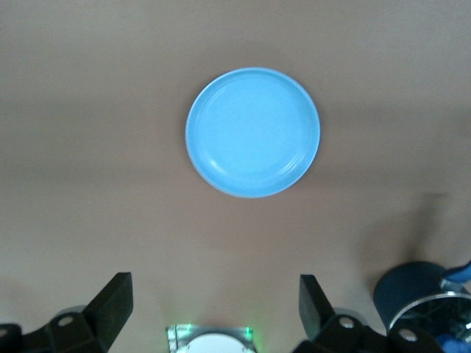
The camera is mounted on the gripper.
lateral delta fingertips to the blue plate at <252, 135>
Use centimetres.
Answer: Roughly 3.7 centimetres to the right for the blue plate at <252, 135>.
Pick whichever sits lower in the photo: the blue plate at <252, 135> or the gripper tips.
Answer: The gripper tips are lower in the photo.
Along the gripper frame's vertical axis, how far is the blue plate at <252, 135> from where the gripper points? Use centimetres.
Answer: For the arm to point straight at the blue plate at <252, 135>, its up/down shift in the gripper's own frame is 9.2 centimetres up.
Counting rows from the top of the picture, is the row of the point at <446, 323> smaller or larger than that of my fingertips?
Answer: The row number is larger for the point at <446, 323>.
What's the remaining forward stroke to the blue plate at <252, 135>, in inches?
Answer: 11.1 inches along the approach axis.
